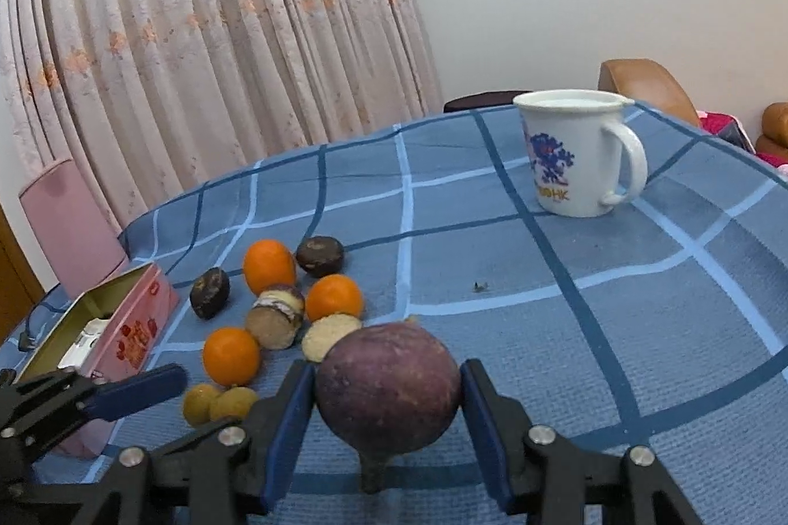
### Planning a pinch grasp on the purple fruit @ (389, 398): how wide is it (cm)? Just the number.
4.4

### Please report the distance between the lens and the purple fruit @ (389, 398). (in cm) Just the number.
9.5

### Give the depth of the blue checked tablecloth @ (655, 375) relative to the camera. (in cm) Just the number.
12.4

